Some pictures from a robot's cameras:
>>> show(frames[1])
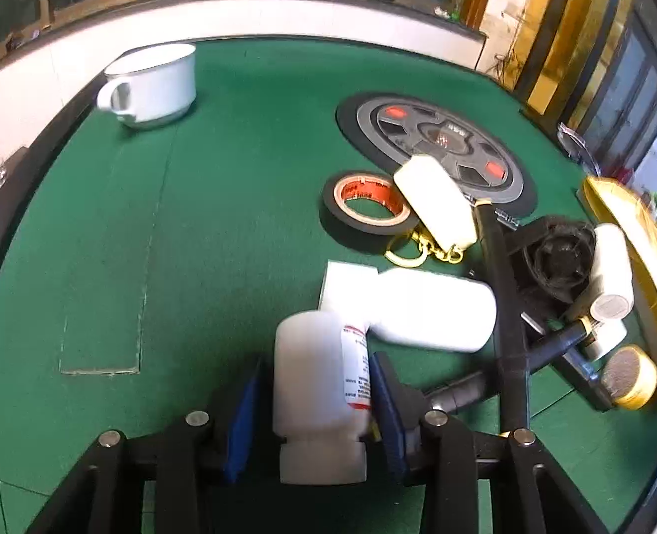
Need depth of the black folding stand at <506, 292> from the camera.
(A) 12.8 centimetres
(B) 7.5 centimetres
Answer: (A)
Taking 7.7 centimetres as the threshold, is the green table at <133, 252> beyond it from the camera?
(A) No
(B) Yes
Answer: (B)
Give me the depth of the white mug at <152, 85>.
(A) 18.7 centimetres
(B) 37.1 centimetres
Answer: (A)
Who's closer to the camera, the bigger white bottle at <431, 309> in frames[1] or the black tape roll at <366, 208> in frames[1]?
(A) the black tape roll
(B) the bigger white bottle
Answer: (B)
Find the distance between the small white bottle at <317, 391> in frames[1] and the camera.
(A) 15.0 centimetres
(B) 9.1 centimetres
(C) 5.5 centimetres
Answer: (B)
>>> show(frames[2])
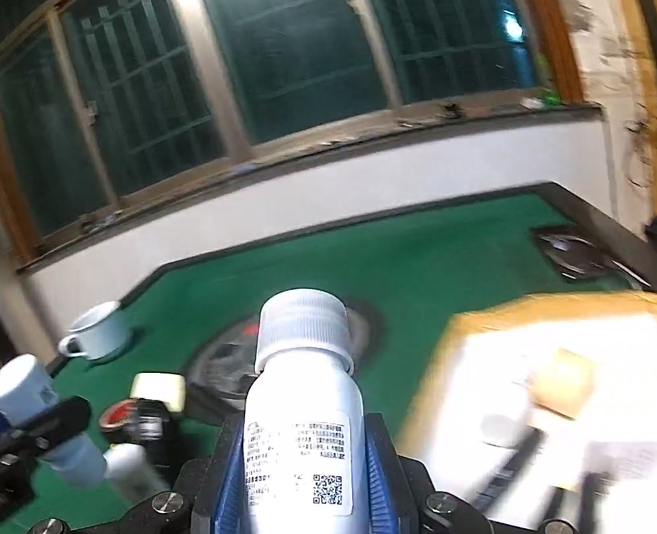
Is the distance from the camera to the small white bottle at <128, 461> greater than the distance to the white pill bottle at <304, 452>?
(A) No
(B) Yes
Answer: (B)
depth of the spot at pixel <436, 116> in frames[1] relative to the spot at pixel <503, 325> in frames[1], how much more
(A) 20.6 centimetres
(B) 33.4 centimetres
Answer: (A)
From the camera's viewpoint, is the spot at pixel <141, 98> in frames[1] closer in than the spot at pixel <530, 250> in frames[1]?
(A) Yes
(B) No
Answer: (B)
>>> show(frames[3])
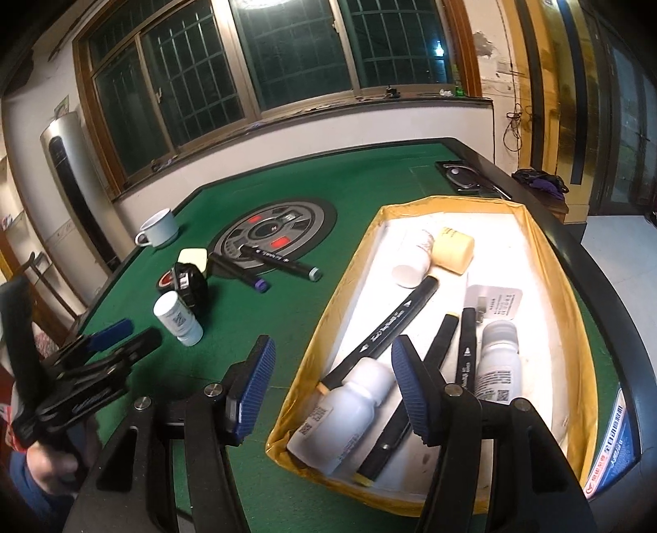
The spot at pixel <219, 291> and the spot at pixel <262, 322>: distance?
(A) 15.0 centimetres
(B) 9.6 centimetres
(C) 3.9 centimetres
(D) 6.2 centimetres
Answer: (B)
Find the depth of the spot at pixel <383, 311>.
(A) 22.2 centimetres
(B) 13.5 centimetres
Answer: (A)
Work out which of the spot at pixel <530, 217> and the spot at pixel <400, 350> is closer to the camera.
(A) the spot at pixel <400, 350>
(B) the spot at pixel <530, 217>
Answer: (A)
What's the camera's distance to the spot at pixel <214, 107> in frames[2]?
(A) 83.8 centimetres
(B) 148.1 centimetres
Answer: (B)
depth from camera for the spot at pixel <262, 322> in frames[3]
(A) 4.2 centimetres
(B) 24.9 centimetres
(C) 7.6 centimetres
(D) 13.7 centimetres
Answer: (B)
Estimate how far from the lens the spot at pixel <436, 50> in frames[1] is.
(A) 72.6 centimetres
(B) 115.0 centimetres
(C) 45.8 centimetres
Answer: (B)
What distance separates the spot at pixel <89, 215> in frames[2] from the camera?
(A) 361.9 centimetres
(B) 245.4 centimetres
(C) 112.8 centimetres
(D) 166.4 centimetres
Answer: (D)
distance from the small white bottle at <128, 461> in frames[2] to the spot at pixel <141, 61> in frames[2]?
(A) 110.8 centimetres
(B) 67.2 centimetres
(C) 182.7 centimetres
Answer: (C)
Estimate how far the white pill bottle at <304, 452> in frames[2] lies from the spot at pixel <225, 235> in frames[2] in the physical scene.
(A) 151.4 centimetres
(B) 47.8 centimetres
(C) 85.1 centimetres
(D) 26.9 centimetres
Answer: (A)
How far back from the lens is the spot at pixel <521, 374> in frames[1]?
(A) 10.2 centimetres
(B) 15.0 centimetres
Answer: (A)
